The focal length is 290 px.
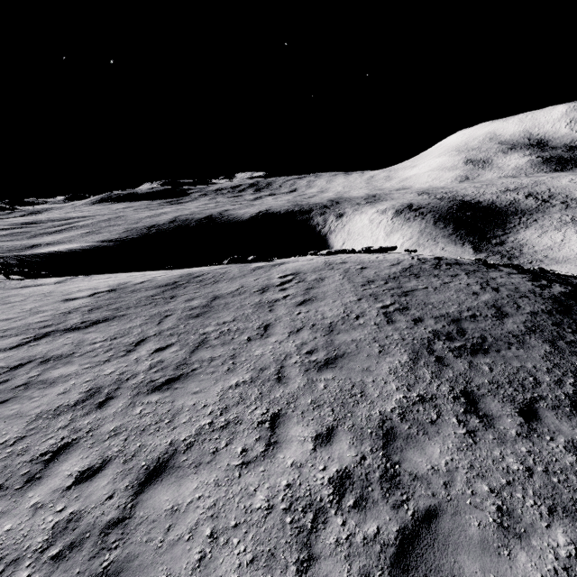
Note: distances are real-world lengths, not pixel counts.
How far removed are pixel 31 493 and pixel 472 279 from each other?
1591 centimetres

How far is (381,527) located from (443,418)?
254 centimetres

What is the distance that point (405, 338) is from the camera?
8453 millimetres

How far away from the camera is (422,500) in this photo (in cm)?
421

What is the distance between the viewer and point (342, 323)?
376 inches

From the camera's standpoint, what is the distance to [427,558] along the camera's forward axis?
3576 millimetres

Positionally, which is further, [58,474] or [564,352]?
[564,352]

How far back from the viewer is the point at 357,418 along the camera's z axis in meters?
5.72

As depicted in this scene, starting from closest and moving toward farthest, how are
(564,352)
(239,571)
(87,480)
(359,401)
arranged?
(239,571) < (87,480) < (359,401) < (564,352)

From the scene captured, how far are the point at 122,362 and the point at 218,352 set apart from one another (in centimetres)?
275

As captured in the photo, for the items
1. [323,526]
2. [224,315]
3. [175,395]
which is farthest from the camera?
[224,315]

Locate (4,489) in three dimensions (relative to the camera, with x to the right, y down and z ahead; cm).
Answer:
(-476, 337, 483)

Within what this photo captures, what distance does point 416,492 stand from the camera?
14.2 ft

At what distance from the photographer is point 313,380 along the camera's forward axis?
689 cm

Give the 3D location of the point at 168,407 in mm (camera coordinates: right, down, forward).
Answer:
(-2661, 2641, 6379)

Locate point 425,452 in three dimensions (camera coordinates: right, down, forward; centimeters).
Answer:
(234, 281, 495)

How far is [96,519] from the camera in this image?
4266 mm

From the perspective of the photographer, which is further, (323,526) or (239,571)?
(323,526)

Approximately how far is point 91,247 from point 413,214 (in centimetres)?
8361

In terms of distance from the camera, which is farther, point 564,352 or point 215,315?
point 215,315

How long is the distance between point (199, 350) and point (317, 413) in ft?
14.0

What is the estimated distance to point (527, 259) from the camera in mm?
50625

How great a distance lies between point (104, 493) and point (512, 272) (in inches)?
748
